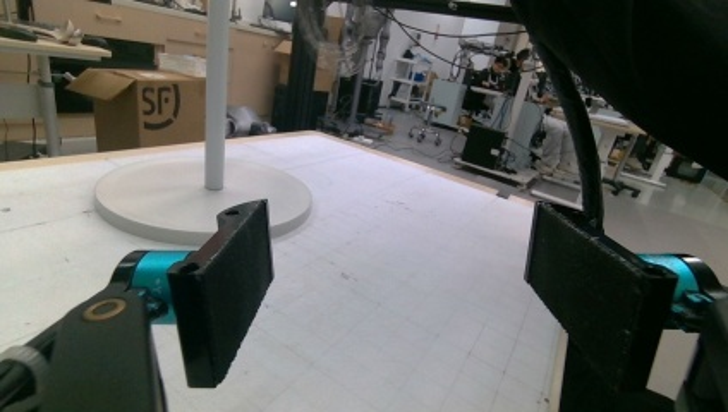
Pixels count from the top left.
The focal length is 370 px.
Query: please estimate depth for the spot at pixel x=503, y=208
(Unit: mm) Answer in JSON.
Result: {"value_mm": 557}
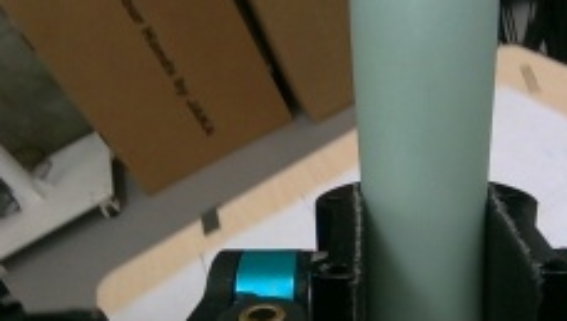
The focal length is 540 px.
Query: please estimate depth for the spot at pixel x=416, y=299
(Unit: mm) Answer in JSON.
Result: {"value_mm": 79}
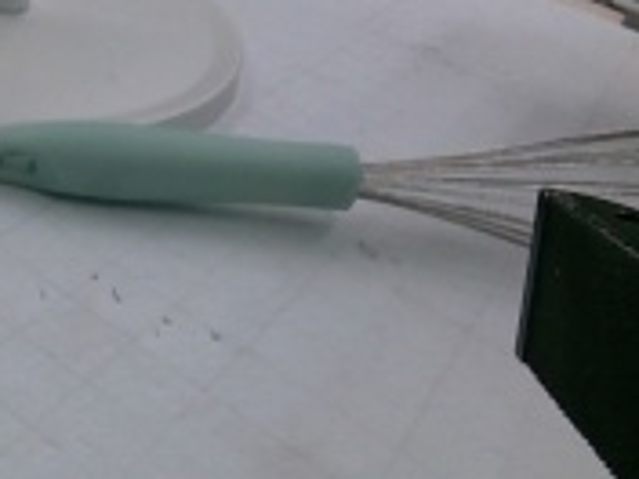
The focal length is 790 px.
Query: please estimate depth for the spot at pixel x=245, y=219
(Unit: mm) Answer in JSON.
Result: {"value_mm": 268}
